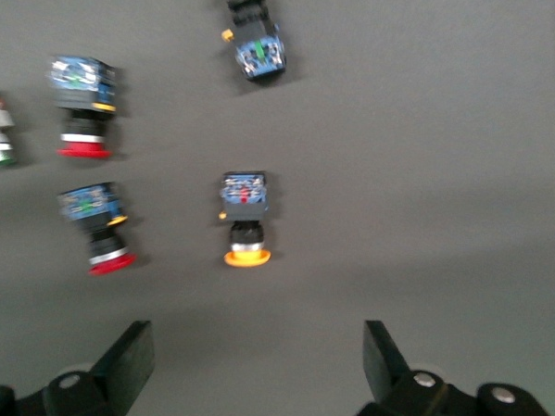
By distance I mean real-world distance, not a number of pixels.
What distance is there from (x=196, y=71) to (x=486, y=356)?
381 mm

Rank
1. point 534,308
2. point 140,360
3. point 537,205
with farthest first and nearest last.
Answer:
1. point 534,308
2. point 537,205
3. point 140,360

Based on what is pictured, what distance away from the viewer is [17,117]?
1.018 feet

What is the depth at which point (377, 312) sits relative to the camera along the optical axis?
1.126ft

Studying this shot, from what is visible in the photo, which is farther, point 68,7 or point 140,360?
point 68,7

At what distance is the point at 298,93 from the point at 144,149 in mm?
144

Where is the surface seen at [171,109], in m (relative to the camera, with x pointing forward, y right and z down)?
(0.307, -0.091, -0.085)

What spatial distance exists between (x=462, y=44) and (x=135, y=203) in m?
0.31

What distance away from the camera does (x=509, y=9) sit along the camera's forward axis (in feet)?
0.93

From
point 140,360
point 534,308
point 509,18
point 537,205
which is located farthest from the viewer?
point 534,308

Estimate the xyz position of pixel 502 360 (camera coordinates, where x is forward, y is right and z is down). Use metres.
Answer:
(0.352, 0.222, 0.151)

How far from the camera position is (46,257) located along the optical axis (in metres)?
0.34

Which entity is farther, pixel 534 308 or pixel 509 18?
pixel 534 308

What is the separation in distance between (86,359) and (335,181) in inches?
12.12

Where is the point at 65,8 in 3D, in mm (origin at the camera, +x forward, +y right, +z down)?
(290, -175, -164)

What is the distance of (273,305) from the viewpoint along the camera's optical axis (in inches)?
13.55

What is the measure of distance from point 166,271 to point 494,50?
343mm

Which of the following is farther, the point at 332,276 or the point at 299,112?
the point at 332,276

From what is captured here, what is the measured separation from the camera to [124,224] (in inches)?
12.98

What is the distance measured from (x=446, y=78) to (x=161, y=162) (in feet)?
0.83

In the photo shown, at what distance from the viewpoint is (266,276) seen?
33.8cm

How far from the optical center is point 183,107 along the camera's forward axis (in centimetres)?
30.6

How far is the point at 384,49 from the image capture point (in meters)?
0.29
